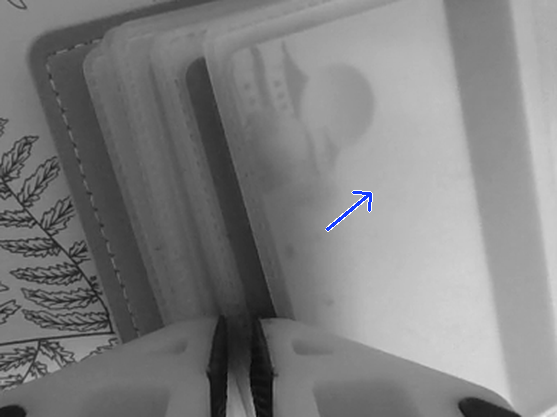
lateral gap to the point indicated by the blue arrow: 2.0 cm to the right
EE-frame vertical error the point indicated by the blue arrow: 2.6 cm up
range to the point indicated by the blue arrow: 8.7 cm
